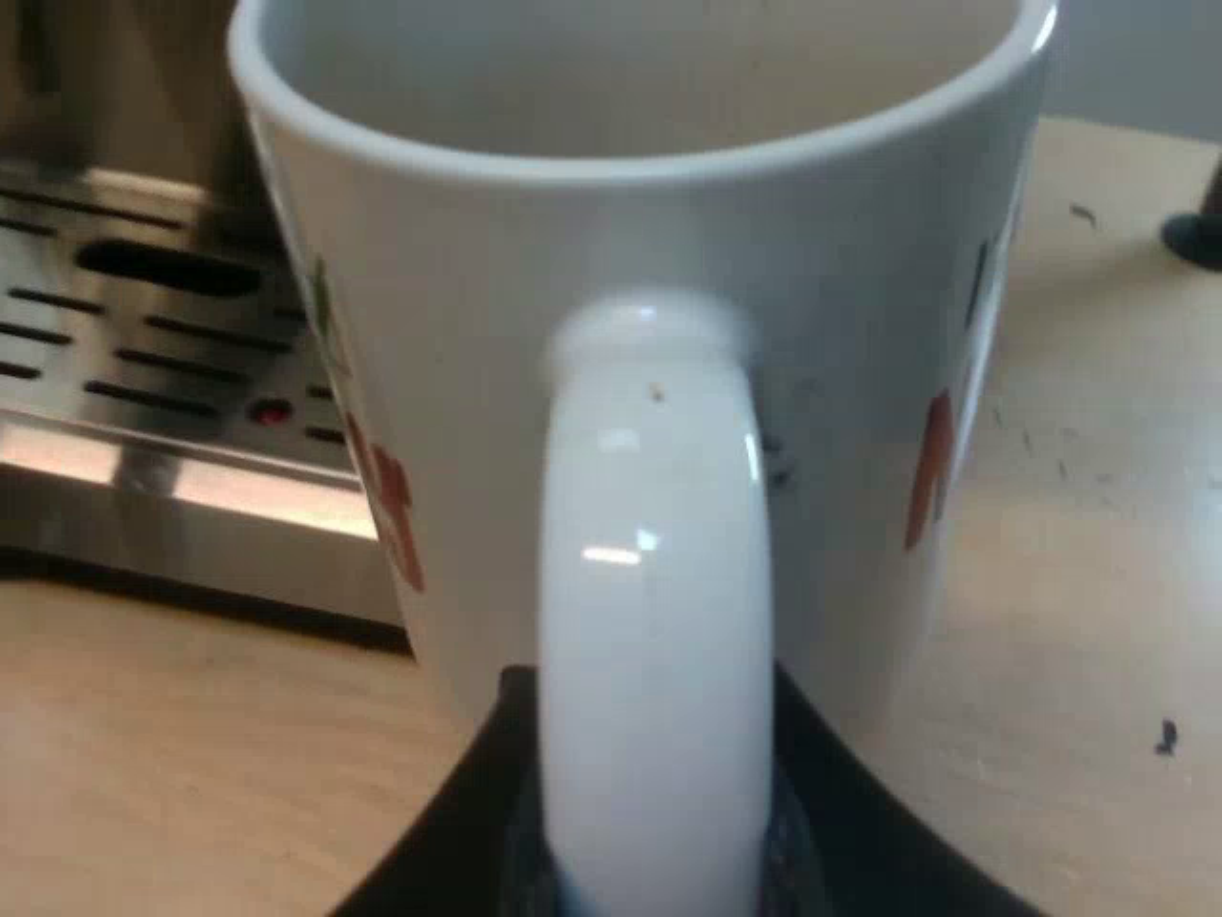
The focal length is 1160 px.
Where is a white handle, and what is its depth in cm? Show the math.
Pixel: (655, 616)
Opposite edges: (541, 603), (770, 603)
Span in pixels = 770 - 541 = 229 px
Actual span: about 1.7 cm
Depth = focal length * actual span / span in pixels = 1160 * 1.7 / 229 = 8.6 cm
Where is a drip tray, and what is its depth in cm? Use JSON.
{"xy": [172, 430], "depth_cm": 30.6}
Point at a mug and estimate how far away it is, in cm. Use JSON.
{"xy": [652, 268], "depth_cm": 10.0}
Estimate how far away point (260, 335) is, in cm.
33.7
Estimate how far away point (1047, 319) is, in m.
0.483
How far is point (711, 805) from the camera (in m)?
0.079
